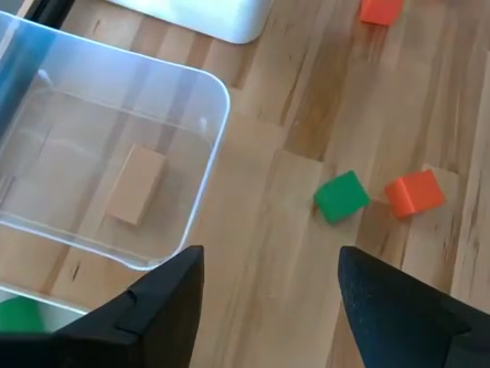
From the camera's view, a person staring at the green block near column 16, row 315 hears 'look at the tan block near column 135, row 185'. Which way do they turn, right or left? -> right
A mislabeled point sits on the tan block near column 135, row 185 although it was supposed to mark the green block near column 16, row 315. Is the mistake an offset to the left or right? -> right
